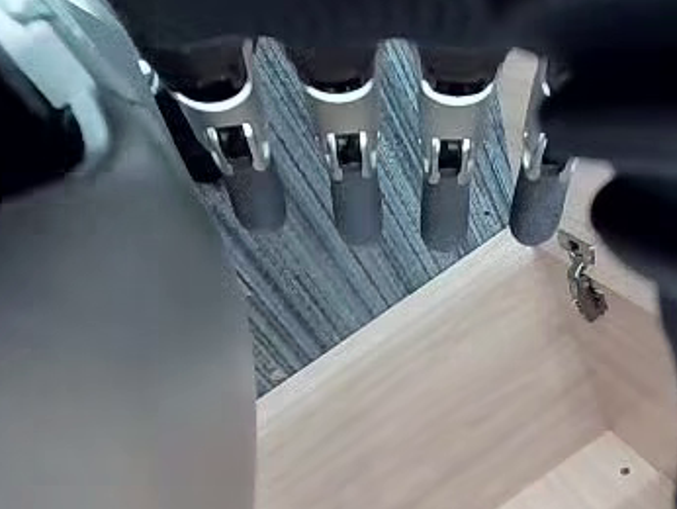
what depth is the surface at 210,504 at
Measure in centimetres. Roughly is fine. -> Its depth is about 11 centimetres.
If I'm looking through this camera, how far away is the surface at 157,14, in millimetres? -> Around 81 millimetres.
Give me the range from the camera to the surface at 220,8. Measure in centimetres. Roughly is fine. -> That's 8 centimetres.
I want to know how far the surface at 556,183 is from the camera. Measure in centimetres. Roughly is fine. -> I'd estimate 14 centimetres.
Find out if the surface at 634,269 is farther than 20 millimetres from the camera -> yes
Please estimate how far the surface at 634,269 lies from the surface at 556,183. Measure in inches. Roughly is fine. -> Just about 4 inches.
